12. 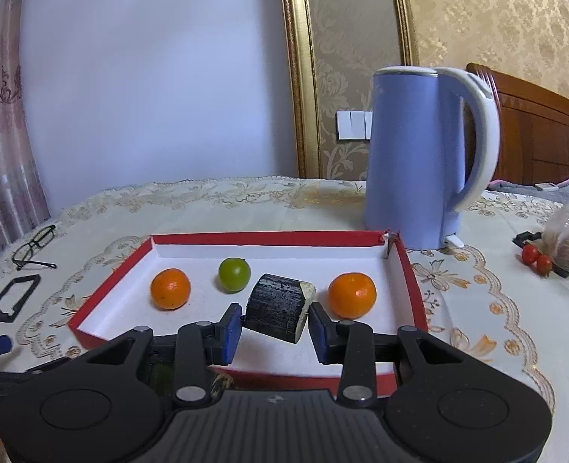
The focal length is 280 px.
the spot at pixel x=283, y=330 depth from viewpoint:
0.127 m
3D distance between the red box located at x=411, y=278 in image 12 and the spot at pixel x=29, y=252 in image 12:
0.659 m
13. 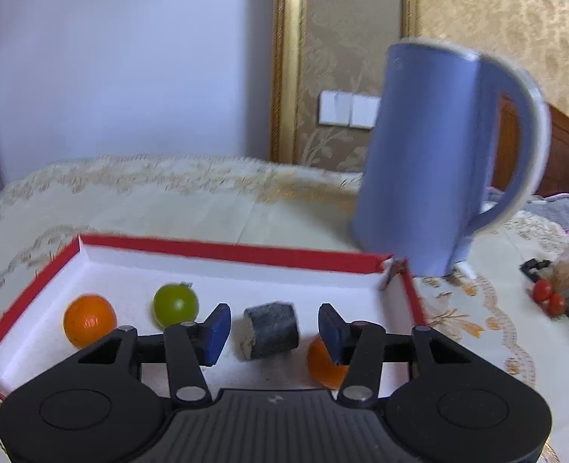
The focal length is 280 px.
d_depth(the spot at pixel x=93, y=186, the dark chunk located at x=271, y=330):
0.272 m
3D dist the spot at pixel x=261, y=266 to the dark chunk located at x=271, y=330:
0.086 m
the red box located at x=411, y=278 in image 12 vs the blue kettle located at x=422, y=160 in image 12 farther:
the blue kettle
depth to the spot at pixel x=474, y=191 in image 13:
0.222 m
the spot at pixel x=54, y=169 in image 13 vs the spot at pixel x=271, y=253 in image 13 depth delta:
0.299 m
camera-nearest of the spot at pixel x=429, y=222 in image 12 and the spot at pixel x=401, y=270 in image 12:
the spot at pixel x=401, y=270 in image 12
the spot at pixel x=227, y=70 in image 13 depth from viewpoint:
0.731 m
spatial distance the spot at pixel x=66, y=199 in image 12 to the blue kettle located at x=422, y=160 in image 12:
1.385 m
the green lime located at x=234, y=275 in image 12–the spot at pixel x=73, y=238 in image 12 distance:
0.432 m
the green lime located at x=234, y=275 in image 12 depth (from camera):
0.282 m
